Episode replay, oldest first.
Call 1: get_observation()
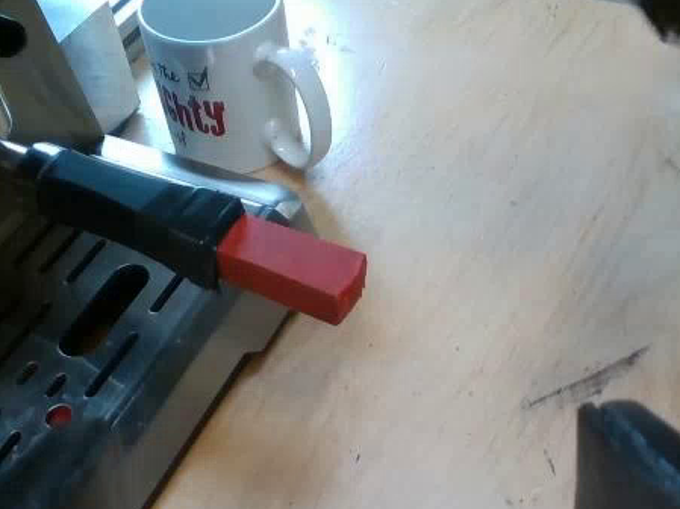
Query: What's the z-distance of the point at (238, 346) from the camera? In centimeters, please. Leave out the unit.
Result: 42.1
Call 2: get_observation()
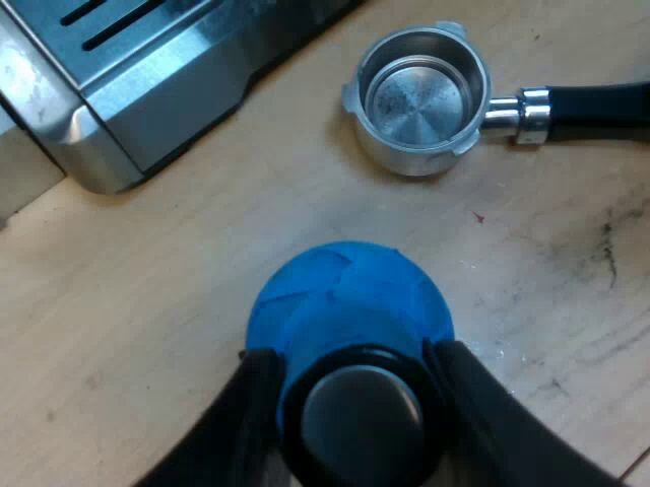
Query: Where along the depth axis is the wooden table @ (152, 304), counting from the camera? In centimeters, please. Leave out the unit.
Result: 27.7
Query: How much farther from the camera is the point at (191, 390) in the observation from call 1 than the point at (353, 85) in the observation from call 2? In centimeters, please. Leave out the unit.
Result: 13.0
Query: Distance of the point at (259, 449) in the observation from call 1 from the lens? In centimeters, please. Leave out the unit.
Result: 42.1
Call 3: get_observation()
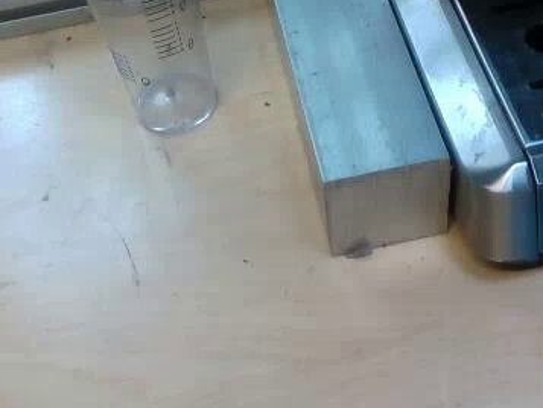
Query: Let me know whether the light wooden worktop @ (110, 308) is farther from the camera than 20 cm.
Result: Yes
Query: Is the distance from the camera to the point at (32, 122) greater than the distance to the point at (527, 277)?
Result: Yes
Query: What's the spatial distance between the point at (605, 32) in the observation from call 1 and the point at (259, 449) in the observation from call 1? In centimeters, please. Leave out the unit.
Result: 37.7
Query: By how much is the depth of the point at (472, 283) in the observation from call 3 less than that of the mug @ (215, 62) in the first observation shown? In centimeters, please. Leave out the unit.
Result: 11.5
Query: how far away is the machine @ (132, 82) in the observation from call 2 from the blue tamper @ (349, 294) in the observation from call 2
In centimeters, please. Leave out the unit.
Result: 16.3
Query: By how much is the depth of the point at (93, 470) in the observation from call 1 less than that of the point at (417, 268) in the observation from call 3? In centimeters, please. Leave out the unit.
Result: 28.0
